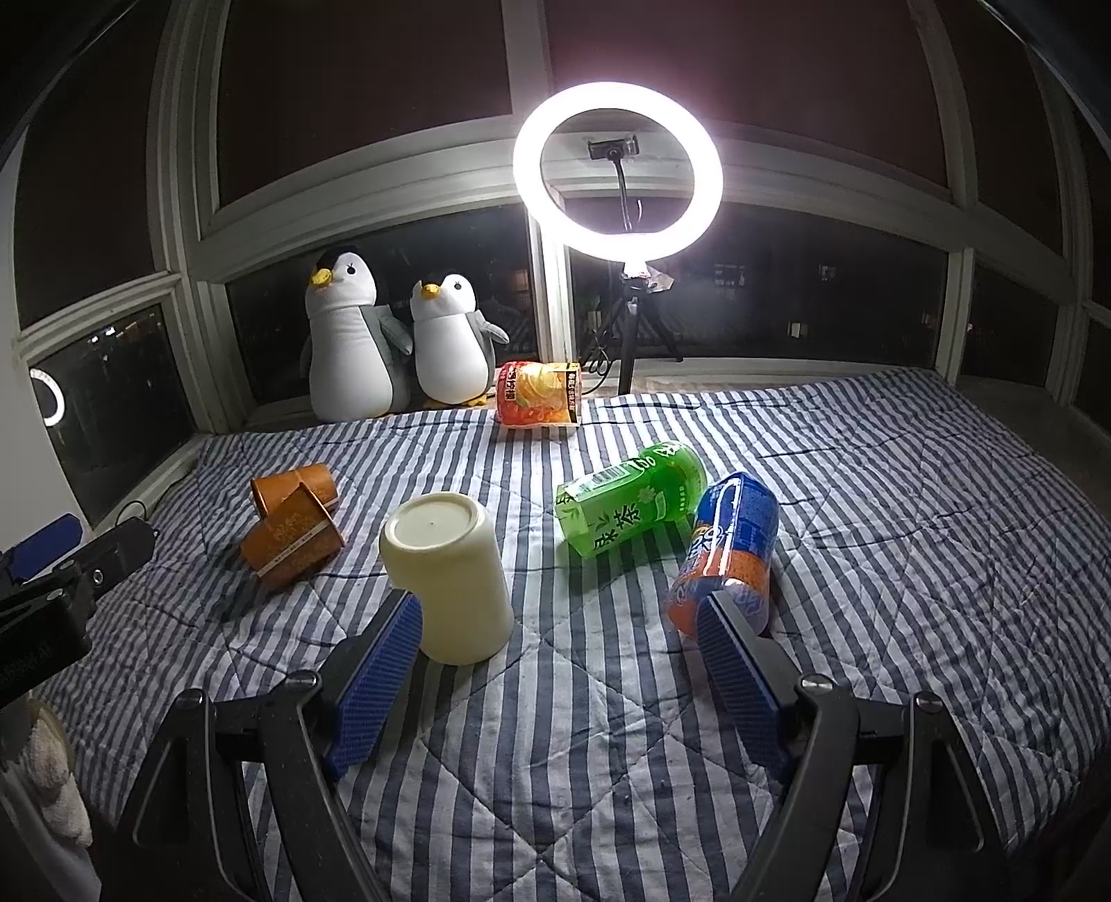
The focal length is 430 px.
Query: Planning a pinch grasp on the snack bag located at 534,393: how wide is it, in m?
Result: I'd say 0.099m.
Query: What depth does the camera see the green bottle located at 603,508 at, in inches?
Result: Roughly 12.6in from the viewpoint.
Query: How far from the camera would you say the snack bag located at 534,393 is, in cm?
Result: Around 49.8cm.
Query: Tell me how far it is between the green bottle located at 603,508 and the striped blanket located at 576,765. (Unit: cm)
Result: Looks like 18.3cm.
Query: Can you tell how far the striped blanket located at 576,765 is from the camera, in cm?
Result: Roughly 19.9cm.
